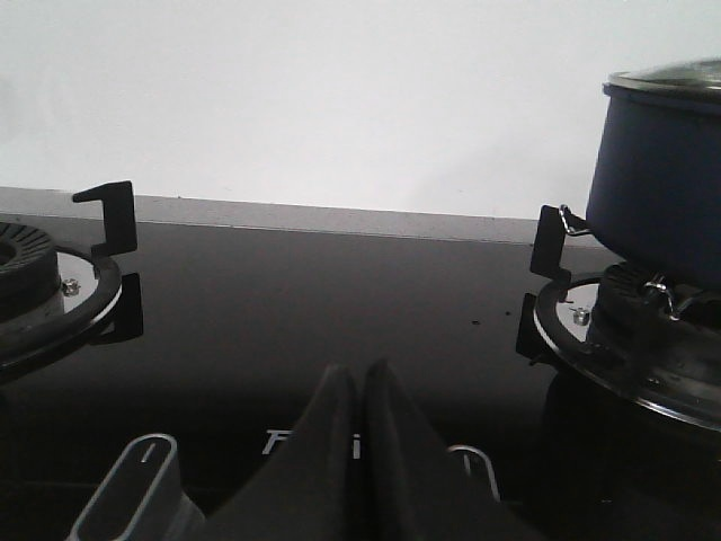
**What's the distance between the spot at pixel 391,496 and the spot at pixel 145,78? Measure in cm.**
53.7 cm

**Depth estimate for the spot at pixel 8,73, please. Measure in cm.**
52.7 cm

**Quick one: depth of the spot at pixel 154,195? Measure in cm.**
57.3 cm

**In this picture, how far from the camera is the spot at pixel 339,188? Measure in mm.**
572 mm

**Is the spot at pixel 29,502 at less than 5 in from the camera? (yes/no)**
no

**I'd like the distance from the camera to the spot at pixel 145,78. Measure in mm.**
528 mm

